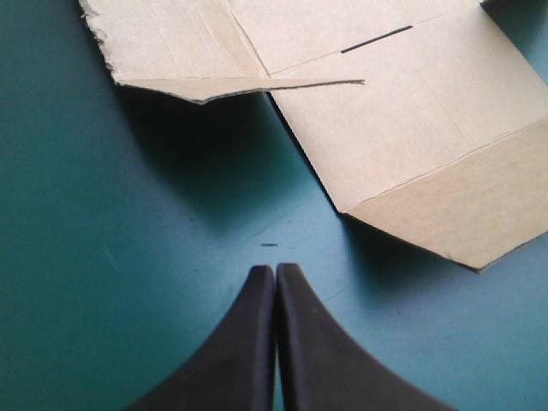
In this image, the depth of the spot at (464, 86) is roughly 28.8 cm.
Of the two, the spot at (336, 331) and the spot at (111, 261), the one nearest the camera is the spot at (336, 331).
Of the spot at (236, 268) and the spot at (215, 29), the more distant from the viewpoint is the spot at (215, 29).
Between the spot at (187, 53) and the spot at (215, 29), the distance is 3.3 cm.
The real-world distance between the spot at (464, 86) and the spot at (336, 331) is approximately 25.6 cm.
As for the spot at (187, 53) and the spot at (26, 287), the farther away is the spot at (187, 53).
The actual distance between the spot at (111, 261) and the spot at (26, 287) is close to 4.2 cm.
